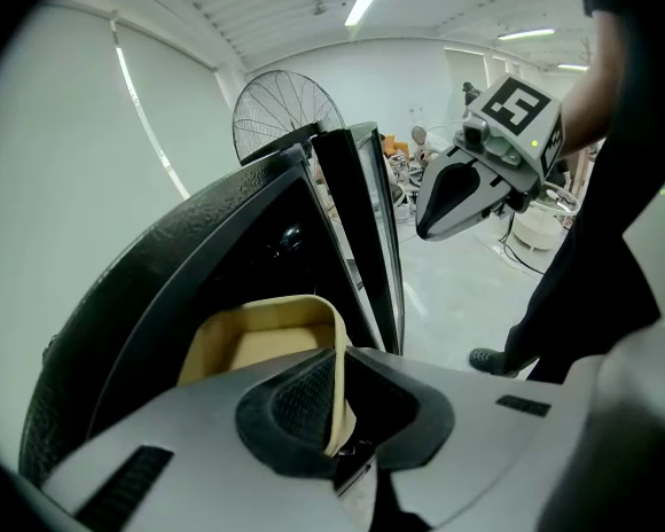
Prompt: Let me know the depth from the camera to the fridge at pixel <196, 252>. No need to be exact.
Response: 72 mm

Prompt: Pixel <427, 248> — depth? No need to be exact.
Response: 1452 mm

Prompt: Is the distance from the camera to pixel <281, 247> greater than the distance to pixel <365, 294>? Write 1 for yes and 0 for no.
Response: 0

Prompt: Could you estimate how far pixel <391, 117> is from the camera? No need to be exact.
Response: 2805 mm

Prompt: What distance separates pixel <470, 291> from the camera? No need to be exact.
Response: 1009 mm

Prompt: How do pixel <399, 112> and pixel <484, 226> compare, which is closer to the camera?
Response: pixel <484, 226>

